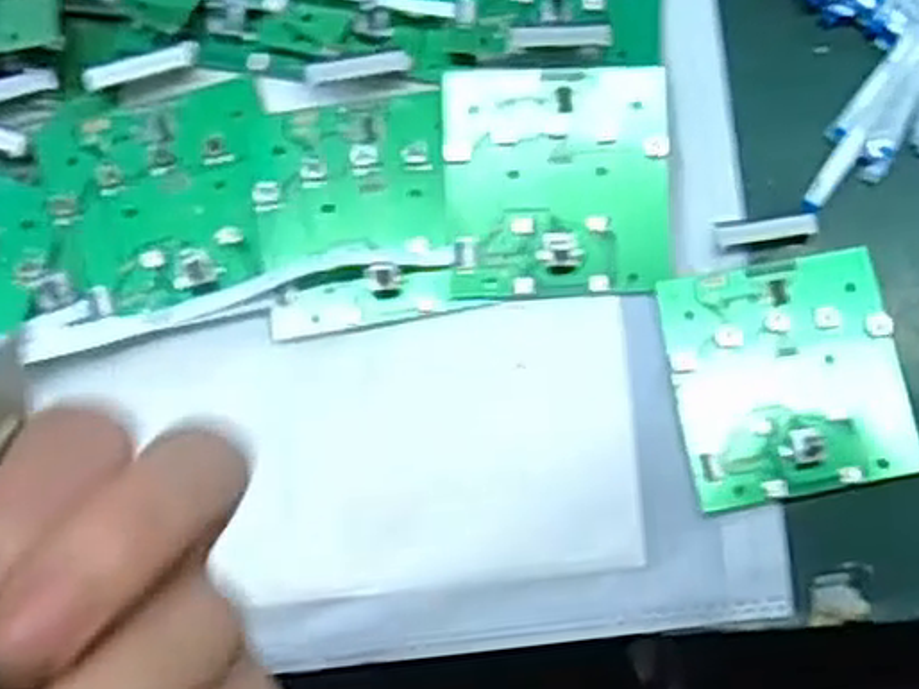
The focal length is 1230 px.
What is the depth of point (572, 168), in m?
0.41
